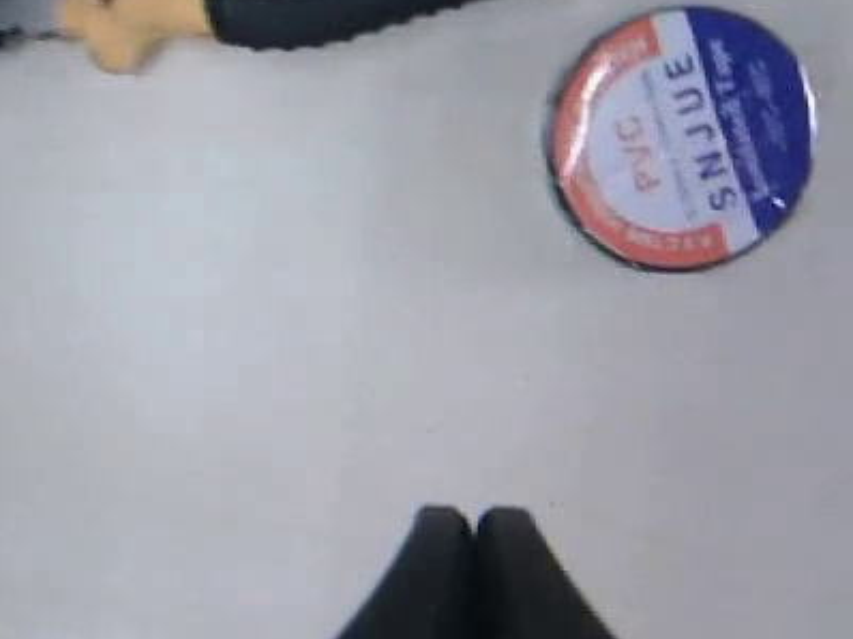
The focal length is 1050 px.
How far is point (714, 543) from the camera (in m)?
0.240
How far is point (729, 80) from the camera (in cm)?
20.6
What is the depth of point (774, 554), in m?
0.240
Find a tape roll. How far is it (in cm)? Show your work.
Position in the image: (682, 138)
Opposite edges: (545, 139), (815, 139)
Size in pixels = 815 - 545 = 270 px
Real size ≈ 5.3 cm
Depth = focal length · real size / size in pixels = 1050 · 5.3 / 270 = 20.6 cm
